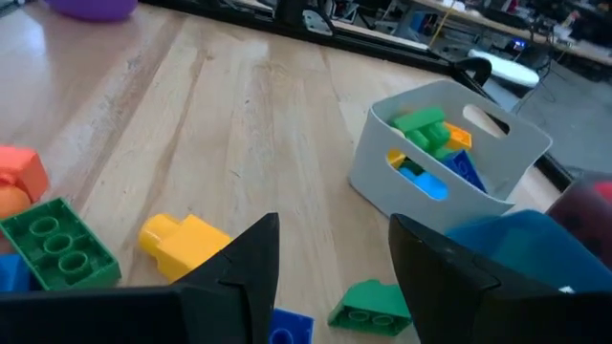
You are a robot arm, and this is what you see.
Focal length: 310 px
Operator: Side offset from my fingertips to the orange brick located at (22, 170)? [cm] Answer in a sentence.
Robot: The TCP must translate sideways to align with the orange brick located at (22, 170), by 18.7 centimeters to the left.
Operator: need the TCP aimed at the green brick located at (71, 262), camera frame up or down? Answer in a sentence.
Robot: In the wrist camera image, pointing straight at the green brick located at (71, 262) requires the gripper to move down.
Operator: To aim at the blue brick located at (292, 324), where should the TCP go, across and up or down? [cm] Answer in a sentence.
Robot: The gripper is lined up with the blue brick located at (292, 324) once it moves 2.0 centimeters to the left and 8.4 centimeters down.
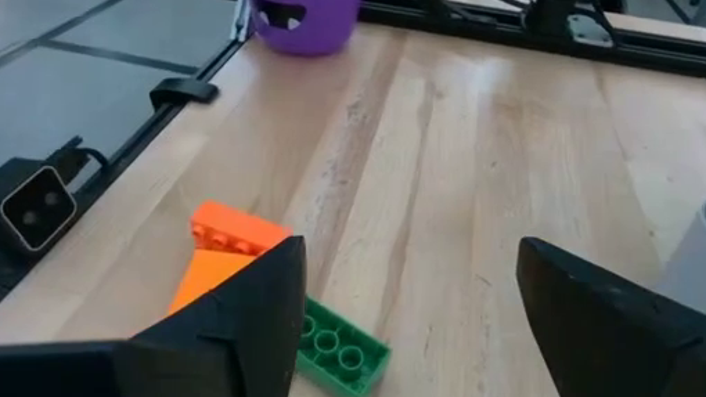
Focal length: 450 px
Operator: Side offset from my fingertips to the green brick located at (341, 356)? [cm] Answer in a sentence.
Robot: The TCP must translate sideways to align with the green brick located at (341, 356), by 2.9 centimeters to the left.
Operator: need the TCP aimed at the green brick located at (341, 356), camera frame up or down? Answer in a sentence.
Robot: In the wrist camera image, pointing straight at the green brick located at (341, 356) requires the gripper to move down.
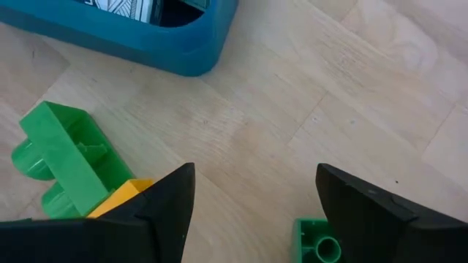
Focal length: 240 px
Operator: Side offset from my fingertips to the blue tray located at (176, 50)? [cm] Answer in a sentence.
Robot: The TCP must translate sideways to align with the blue tray, by 3.8 centimeters to the left.
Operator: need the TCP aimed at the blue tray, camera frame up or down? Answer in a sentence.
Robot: In the wrist camera image, pointing straight at the blue tray requires the gripper to move up.
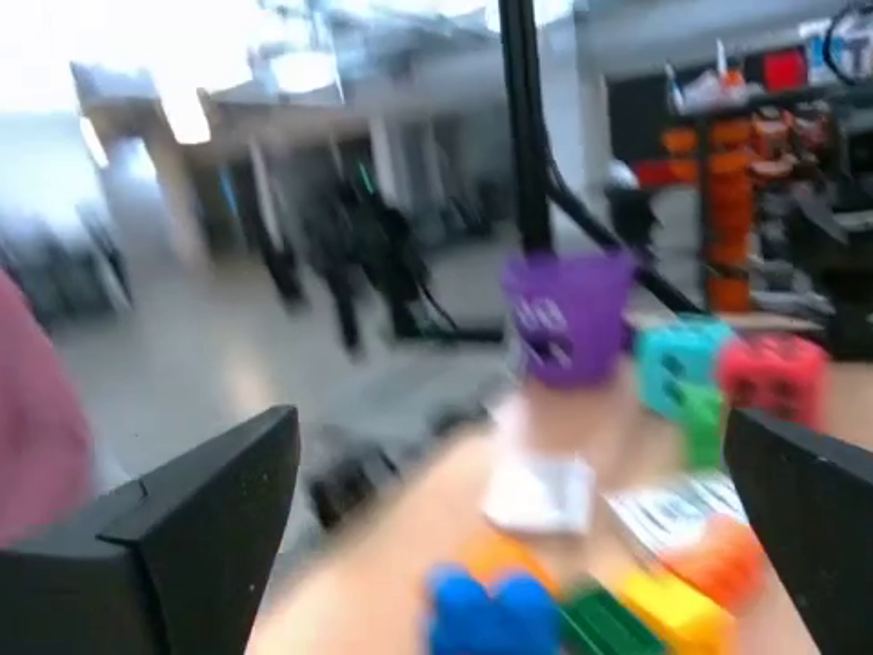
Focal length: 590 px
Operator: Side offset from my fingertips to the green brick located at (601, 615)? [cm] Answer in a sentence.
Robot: The TCP must translate sideways to align with the green brick located at (601, 615), by 6.2 centimeters to the right.
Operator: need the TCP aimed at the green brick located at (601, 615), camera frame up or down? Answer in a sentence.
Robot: In the wrist camera image, pointing straight at the green brick located at (601, 615) requires the gripper to move down.
